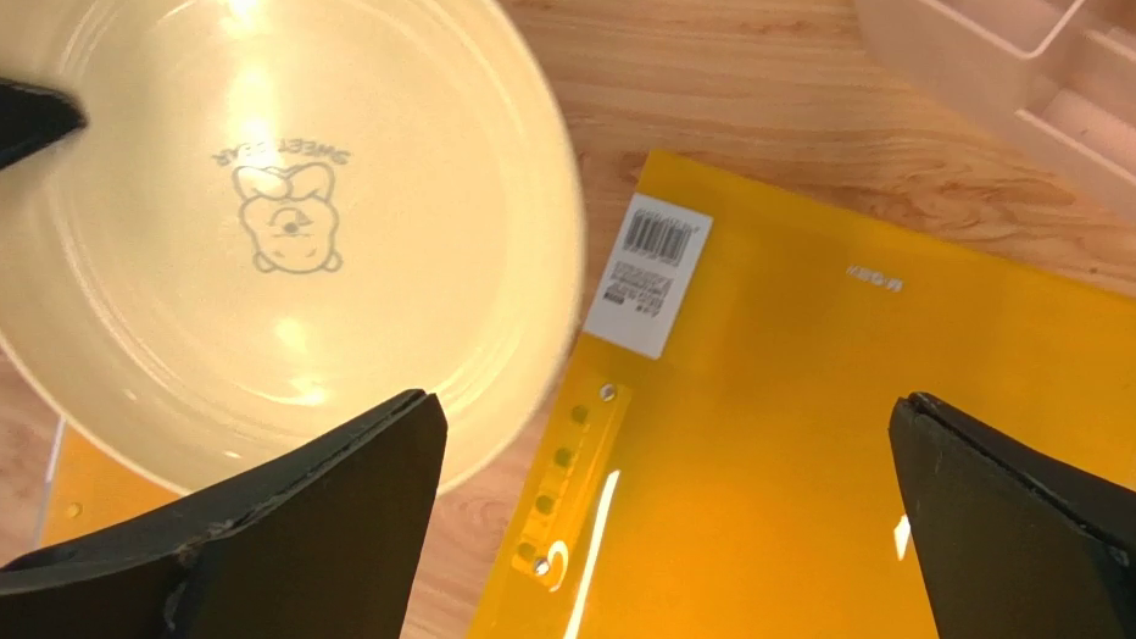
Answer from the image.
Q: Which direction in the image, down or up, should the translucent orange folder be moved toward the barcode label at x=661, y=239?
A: up
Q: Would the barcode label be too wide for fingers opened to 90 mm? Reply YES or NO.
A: NO
